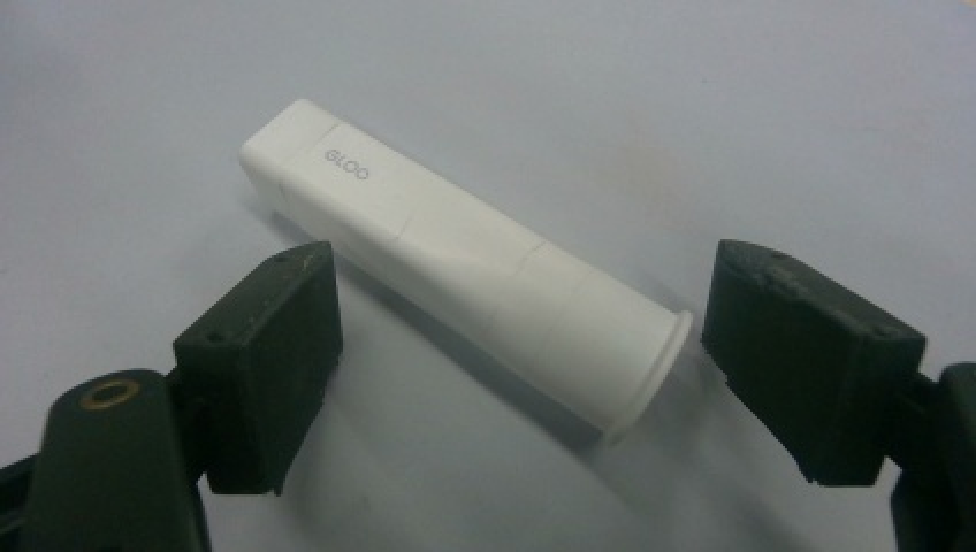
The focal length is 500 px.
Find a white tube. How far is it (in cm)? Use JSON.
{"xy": [565, 325], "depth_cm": 8.2}
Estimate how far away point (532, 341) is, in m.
0.083
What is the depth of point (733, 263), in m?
0.083
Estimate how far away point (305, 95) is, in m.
0.131
